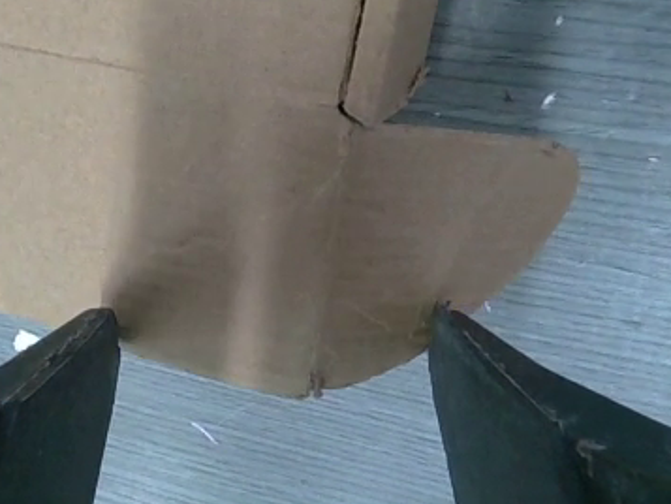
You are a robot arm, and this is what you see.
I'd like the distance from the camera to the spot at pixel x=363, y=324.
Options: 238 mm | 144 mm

144 mm

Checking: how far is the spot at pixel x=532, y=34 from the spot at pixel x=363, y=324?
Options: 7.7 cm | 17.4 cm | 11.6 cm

7.7 cm

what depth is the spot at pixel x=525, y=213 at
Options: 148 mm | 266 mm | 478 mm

148 mm

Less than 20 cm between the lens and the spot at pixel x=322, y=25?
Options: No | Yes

Yes

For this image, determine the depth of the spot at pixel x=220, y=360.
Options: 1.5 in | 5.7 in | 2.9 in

5.7 in

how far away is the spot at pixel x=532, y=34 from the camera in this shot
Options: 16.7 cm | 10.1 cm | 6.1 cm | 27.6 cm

16.7 cm

